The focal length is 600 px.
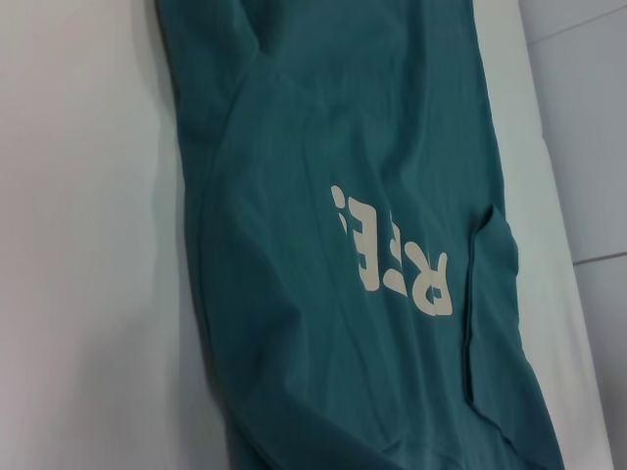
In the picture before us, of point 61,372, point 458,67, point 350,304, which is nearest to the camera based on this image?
point 61,372

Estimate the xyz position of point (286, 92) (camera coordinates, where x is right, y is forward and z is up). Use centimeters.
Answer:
(-1.1, 31.6, 7.8)

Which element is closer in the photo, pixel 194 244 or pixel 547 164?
pixel 194 244

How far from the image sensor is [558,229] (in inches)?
34.45

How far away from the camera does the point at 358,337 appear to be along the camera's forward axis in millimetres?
322

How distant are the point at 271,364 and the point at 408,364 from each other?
5.56 inches

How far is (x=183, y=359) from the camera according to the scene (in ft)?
0.772

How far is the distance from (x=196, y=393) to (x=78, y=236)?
0.077 metres

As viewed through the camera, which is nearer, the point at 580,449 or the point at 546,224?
the point at 580,449

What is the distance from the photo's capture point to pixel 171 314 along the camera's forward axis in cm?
23.5

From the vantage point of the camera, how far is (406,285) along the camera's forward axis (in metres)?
0.390

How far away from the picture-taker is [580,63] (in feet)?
3.143

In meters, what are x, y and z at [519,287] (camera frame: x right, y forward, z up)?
(0.220, 0.626, -0.050)

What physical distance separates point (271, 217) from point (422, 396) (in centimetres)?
16.5

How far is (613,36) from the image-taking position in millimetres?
933

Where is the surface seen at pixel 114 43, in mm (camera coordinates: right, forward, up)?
(-77, 238, 78)

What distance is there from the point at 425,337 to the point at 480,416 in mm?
104

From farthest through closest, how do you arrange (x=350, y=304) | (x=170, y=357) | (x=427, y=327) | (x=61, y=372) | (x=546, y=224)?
(x=546, y=224) → (x=427, y=327) → (x=350, y=304) → (x=170, y=357) → (x=61, y=372)

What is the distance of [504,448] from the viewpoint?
0.473m

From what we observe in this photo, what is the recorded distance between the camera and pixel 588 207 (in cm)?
91.9

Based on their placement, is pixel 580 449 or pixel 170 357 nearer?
pixel 170 357

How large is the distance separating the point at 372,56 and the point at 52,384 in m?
0.328

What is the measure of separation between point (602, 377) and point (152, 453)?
82.7 cm
